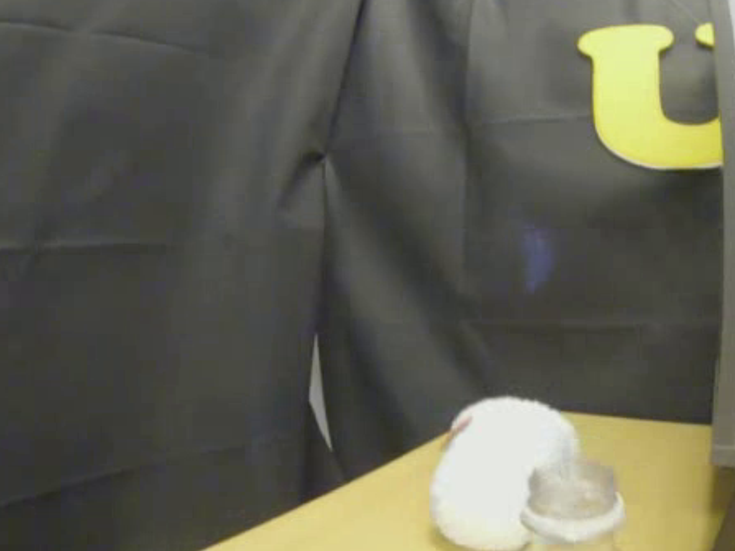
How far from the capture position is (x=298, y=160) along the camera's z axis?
107.5cm

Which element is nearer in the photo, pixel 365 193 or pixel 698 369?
pixel 698 369

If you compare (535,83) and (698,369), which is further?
(535,83)

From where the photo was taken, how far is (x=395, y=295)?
1051 mm

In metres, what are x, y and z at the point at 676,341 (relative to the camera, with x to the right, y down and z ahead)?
(0.479, 0.114, 0.710)

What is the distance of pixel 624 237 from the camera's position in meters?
0.766

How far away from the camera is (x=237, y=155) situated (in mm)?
979

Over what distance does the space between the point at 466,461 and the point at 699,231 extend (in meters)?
0.556

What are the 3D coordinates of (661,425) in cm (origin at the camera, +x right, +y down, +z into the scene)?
(45.2, 26.9, 69.5)

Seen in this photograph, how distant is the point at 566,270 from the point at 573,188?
0.526 feet

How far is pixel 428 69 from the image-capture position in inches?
40.39

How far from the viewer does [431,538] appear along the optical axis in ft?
1.515

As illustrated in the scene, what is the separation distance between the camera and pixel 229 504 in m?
0.889

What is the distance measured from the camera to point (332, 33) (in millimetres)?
1137

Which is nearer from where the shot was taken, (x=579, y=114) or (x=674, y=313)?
(x=674, y=313)

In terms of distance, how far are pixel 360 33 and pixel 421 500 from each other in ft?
3.655

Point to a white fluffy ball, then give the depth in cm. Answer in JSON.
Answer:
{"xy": [495, 472], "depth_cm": 42.7}

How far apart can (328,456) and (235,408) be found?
27.0cm
